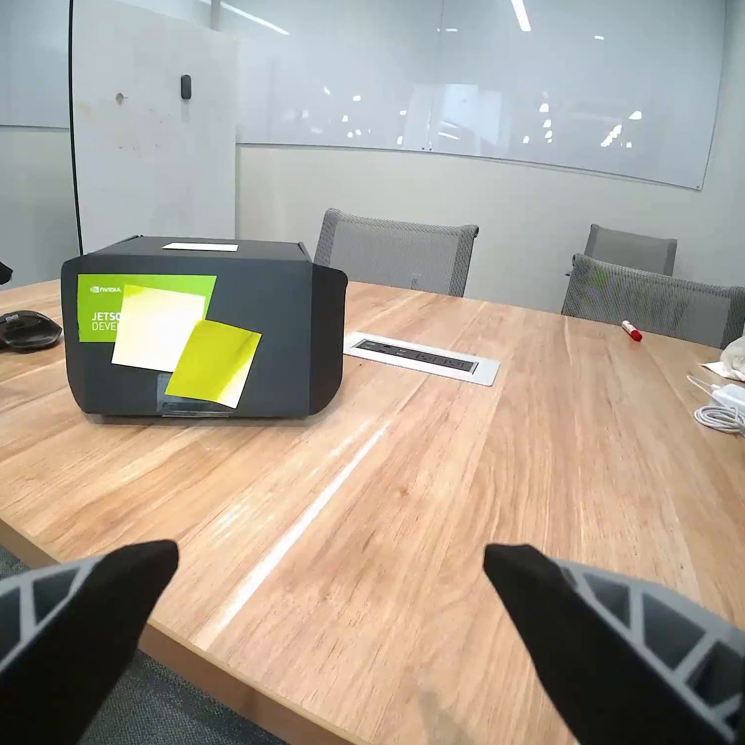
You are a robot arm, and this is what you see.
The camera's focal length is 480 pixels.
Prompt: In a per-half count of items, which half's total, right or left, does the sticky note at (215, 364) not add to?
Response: right

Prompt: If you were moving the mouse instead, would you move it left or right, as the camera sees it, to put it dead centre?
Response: right

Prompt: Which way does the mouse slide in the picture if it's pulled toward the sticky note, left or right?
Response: right

